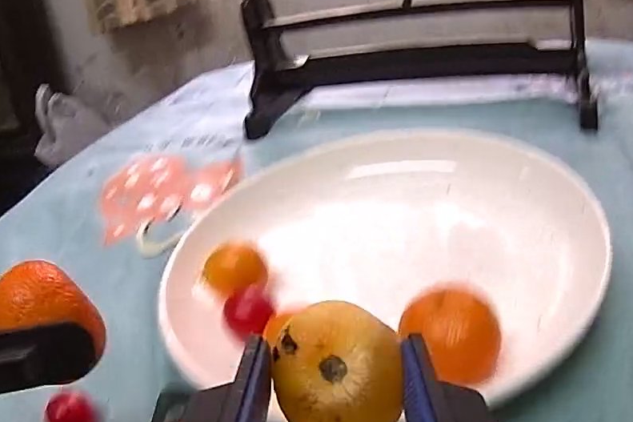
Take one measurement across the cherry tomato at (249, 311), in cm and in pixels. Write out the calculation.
Real size ≈ 2.6 cm
Edge pixels: (228, 326), (269, 298)
Size in the image = √((269 - 228)² + (326 - 298)²) = 50 px
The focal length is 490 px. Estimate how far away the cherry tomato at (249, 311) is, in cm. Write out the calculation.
Depth = focal length × real size / size in the image = 490 × 2.6 / 50 = 25.5 cm
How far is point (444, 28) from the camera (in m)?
1.022
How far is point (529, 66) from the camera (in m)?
0.449
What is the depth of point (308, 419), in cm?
11.2
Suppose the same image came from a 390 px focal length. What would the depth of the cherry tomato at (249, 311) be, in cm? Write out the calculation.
Depth = focal length × real size / size in the image = 390 × 2.6 / 50 = 20.3 cm
